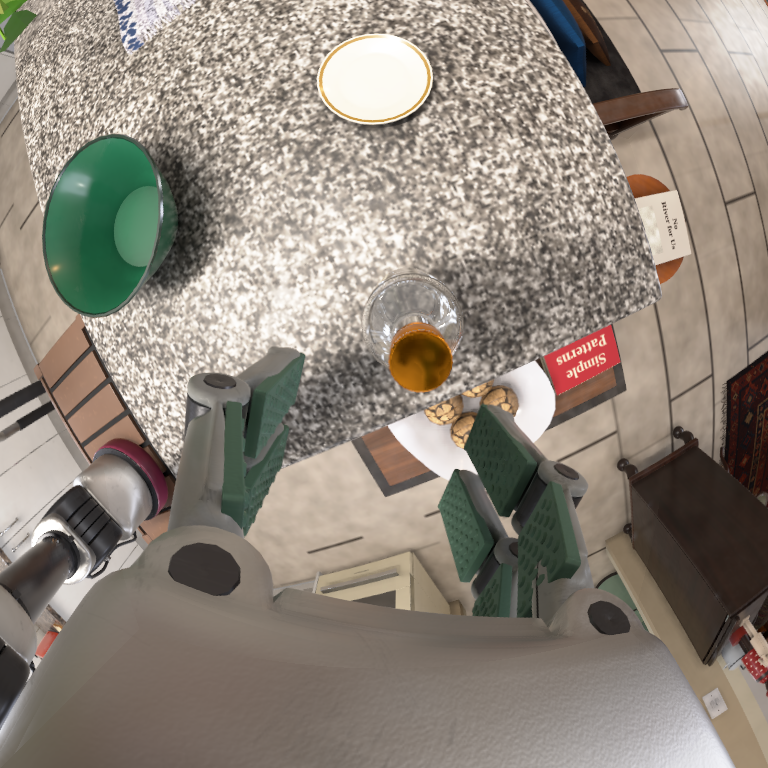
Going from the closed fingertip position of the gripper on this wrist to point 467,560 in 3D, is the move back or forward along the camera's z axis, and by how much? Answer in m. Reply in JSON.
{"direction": "back", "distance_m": 0.018}

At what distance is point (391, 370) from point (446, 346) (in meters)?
0.031

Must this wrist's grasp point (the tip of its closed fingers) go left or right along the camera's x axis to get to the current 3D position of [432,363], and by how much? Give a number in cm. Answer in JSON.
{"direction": "right", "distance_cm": 2.7}

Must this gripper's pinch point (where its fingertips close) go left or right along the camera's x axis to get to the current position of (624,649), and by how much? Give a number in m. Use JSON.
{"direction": "right", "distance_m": 0.034}

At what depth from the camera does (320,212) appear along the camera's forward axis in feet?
1.330

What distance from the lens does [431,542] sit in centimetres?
172.4

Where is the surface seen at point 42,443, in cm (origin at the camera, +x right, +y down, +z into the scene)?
(-184.8, 32.2, 132.3)

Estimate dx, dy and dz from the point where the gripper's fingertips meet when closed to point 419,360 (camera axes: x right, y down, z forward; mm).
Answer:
(20, -37, 58)

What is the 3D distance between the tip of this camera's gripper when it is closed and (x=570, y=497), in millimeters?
68

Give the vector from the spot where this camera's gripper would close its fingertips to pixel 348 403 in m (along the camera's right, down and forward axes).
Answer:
(-0.046, 0.001, 0.364)

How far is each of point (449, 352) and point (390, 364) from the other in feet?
0.102

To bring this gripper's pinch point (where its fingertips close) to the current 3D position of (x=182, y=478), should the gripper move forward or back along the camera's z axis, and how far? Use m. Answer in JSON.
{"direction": "back", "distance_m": 0.072}

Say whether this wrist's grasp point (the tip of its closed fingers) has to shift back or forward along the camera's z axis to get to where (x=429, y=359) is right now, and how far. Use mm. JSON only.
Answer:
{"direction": "forward", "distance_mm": 58}

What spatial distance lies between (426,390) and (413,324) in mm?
38

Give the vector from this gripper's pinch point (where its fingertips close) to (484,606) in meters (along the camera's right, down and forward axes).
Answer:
(0.031, 0.038, -0.039)

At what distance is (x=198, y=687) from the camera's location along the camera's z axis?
0.019m

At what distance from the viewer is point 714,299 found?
4.011 feet

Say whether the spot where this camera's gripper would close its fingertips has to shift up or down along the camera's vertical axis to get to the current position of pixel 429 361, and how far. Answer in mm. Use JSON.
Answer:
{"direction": "up", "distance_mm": 37}

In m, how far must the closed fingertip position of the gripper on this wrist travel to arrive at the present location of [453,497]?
0.036

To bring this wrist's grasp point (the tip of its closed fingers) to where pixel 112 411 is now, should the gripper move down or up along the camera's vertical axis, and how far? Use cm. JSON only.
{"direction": "down", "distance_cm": 2.8}
